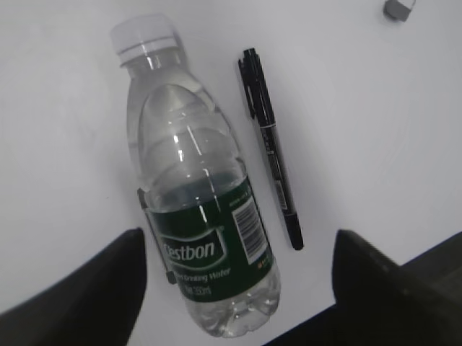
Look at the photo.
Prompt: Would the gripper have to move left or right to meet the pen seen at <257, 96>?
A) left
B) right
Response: B

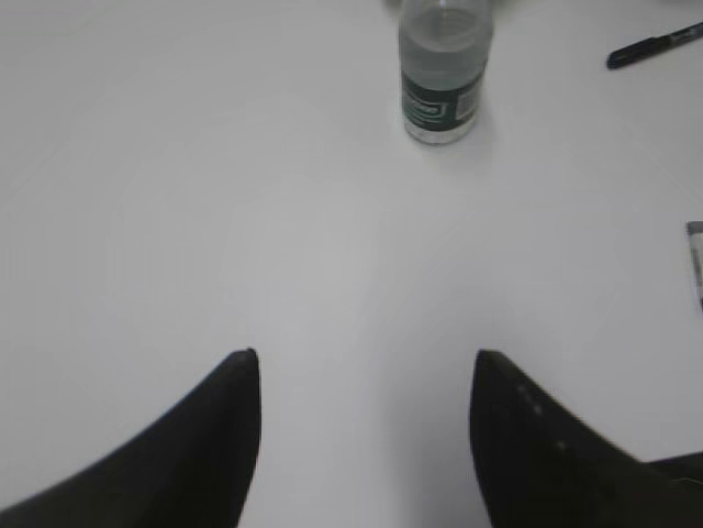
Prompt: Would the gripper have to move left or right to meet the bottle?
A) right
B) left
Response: A

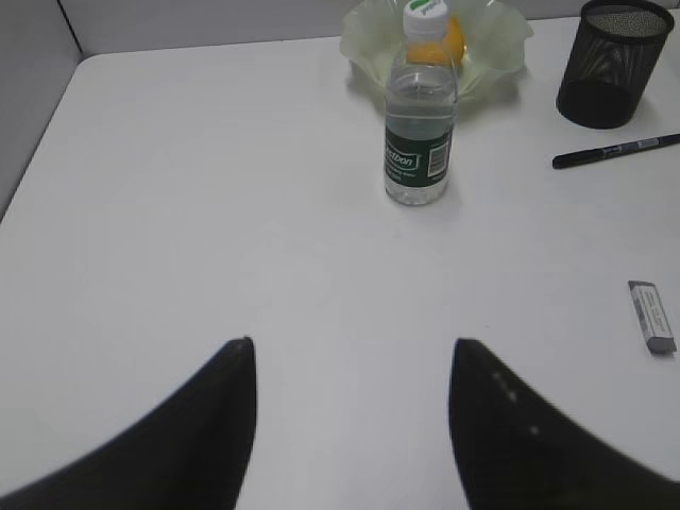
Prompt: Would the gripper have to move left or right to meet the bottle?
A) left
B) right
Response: B

